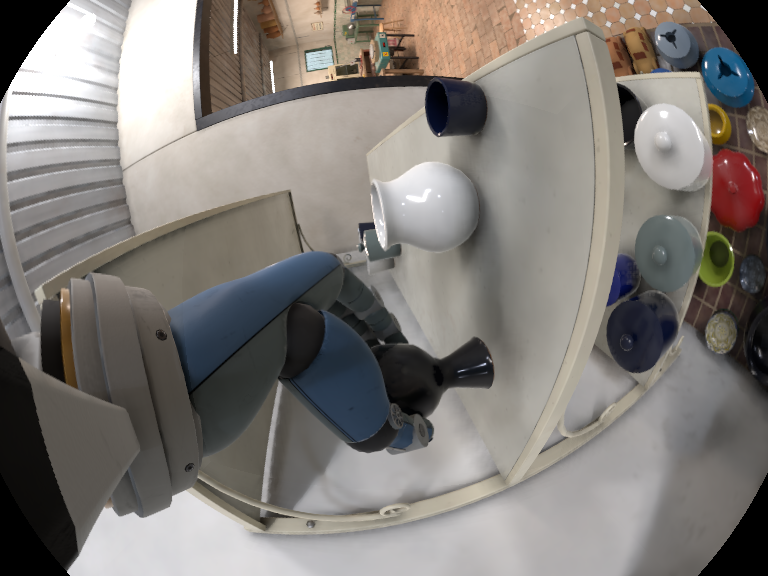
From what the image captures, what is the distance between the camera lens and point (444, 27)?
6.712 feet

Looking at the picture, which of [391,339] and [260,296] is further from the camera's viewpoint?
[391,339]

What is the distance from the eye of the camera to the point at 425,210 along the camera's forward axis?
0.249m

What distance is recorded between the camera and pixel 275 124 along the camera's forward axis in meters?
1.160

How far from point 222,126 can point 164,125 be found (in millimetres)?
469

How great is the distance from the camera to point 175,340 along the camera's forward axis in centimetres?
6.1

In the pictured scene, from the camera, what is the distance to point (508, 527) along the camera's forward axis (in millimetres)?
225

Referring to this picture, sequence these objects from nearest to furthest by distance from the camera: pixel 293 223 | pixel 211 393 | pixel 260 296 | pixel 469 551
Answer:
pixel 211 393 < pixel 260 296 < pixel 469 551 < pixel 293 223

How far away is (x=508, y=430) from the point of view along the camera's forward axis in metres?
0.275

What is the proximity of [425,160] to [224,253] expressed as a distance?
40.0cm

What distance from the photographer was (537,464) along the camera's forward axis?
11.51 inches

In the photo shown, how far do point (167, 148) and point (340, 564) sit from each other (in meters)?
1.999

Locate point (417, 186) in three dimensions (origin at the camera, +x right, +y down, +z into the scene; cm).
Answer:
(3.5, -10.5, 24.9)

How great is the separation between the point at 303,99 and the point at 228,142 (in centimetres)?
50.2

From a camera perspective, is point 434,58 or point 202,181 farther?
point 434,58

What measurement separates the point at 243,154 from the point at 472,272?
147.5 centimetres

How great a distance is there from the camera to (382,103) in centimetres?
121.7

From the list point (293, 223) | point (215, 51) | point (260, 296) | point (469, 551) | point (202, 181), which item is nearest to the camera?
point (260, 296)

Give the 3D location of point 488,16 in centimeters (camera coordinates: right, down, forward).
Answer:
(101.9, -264.7, 132.6)

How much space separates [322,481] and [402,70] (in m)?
4.675

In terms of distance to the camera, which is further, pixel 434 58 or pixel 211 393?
pixel 434 58

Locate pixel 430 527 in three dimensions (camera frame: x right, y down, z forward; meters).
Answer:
(0.068, 0.351, 0.255)

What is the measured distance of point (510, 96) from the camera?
0.157m
